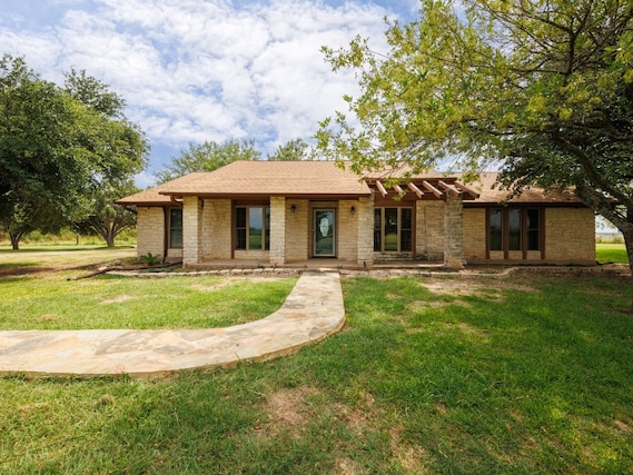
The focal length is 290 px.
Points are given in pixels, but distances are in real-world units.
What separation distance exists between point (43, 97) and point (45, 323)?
352 inches

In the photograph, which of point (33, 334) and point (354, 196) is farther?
point (354, 196)

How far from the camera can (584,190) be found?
21.0 feet

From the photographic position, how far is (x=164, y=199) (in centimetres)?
1350

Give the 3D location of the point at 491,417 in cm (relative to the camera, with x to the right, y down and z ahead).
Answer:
(149, 153, 245)

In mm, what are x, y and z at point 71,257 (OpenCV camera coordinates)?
(-13982, 1145, 17482)

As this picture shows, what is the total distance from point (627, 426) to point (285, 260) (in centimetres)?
986

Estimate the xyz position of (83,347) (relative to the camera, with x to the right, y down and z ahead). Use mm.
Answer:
(-2779, 1322, 3653)

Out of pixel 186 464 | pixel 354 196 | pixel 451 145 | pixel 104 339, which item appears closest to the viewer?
pixel 186 464

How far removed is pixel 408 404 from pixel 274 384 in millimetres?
1282

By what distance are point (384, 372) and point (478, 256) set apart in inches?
482

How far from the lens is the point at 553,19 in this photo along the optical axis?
416 centimetres

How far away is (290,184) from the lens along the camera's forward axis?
11.5 m

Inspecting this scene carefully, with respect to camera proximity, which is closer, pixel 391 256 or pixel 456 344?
pixel 456 344

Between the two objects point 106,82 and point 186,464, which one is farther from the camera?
point 106,82

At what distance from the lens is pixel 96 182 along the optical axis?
43.9 feet

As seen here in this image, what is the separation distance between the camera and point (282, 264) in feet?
35.9

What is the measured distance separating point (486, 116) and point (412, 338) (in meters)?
3.65

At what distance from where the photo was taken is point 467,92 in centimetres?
435

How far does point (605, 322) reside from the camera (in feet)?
16.2

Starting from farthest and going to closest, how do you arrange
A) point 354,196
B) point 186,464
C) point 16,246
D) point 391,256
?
point 16,246, point 391,256, point 354,196, point 186,464

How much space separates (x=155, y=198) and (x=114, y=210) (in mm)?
17688

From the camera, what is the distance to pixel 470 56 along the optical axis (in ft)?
14.5
